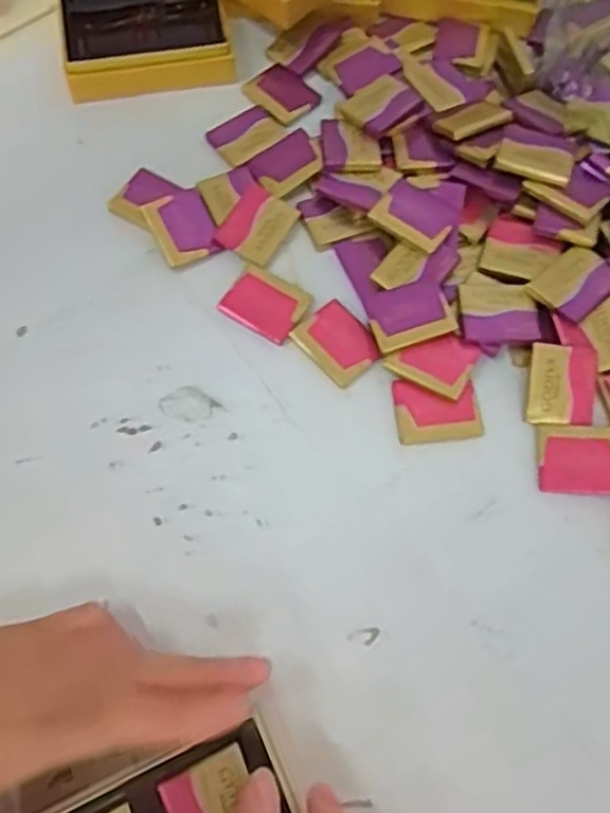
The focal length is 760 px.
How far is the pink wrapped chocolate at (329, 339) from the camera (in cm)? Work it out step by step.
Edge pixels: (311, 315), (366, 371)
Physical size ≈ 3.9 cm
Size in the image = √((366 - 311)² + (371 - 315)²) = 78 px
Depth = focal length · physical size / size in the image = 760 · 3.9 / 78 = 38.0 cm
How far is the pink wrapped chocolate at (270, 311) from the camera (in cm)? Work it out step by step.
Edge pixels: (232, 284), (298, 323)
Physical size ≈ 3.9 cm
Size in the image = √((298 - 232)² + (323 - 284)²) = 77 px
Depth = focal length · physical size / size in the image = 760 · 3.9 / 77 = 38.5 cm
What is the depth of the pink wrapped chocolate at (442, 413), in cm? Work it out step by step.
Edge pixels: (394, 413), (480, 413)
Physical size ≈ 4.1 cm
Size in the image = 480 - 394 = 86 px
Depth = focal length · physical size / size in the image = 760 · 4.1 / 86 = 36.2 cm
